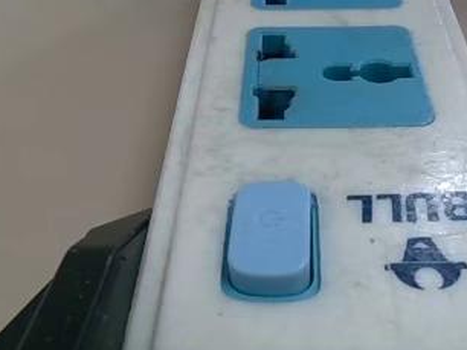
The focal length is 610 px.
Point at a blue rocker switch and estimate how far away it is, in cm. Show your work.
Pixel: (269, 237)
Edges: (229, 239), (312, 239)
Span in pixels = 312 - 229 = 83 px
Actual span ~ 1.1 cm
Distance from the camera = focal length * actual span / span in pixels = 610 * 1.1 / 83 = 8.1 cm
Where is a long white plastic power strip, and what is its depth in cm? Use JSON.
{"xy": [382, 329], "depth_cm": 7.3}
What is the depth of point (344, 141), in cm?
9.8
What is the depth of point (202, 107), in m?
0.11
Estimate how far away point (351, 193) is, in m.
0.09
